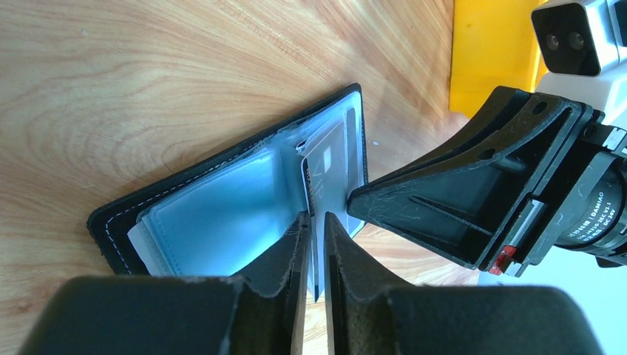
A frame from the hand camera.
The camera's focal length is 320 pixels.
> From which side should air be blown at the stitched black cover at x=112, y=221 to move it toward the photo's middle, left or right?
left
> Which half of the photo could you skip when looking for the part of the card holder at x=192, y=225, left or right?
right
